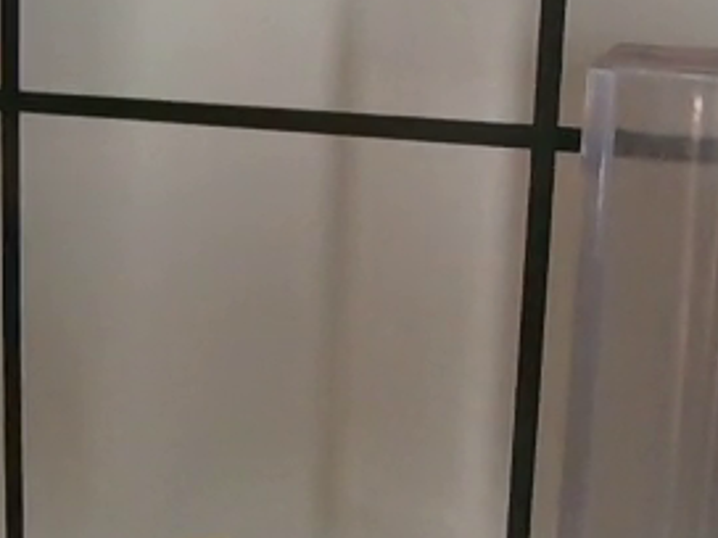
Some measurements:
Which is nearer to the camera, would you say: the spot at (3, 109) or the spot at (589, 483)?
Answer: the spot at (589, 483)
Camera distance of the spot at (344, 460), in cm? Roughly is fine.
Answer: 19 cm
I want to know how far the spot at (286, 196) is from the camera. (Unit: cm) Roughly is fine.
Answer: 18 cm
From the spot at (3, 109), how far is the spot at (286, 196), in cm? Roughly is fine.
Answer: 6 cm
